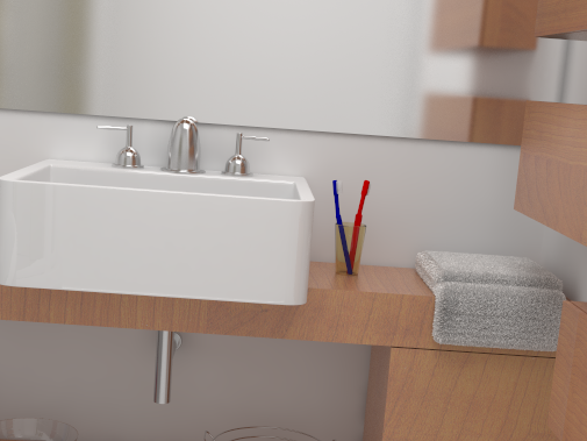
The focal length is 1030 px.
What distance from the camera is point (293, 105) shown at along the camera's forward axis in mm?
2613

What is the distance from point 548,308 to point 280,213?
67 cm

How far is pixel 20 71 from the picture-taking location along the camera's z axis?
2579mm

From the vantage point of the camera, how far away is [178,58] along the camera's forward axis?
102 inches

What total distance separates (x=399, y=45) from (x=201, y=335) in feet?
2.94

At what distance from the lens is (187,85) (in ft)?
8.52

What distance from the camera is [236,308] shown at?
2.32 metres

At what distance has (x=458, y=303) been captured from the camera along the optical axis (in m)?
2.30

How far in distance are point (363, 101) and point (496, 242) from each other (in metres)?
0.50

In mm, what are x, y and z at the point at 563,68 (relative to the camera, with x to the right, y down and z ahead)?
(673, -379, 2623)

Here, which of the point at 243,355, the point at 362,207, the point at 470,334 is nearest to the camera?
the point at 470,334

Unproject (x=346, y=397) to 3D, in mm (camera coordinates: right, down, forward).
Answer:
(143, 471, 2729)

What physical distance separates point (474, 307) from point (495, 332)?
74 millimetres

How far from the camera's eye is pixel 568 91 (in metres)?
2.57

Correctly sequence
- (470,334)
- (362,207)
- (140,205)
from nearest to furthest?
(140,205) → (470,334) → (362,207)

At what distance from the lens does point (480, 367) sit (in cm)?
236

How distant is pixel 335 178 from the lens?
2.65 meters

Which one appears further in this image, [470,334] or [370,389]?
[370,389]

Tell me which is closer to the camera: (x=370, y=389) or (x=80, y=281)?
(x=80, y=281)

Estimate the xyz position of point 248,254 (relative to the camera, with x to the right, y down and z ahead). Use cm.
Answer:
(-9, 7, 211)

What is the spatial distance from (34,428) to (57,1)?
42.6 inches

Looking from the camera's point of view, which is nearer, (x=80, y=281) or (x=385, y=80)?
(x=80, y=281)

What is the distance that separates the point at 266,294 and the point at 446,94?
2.66ft
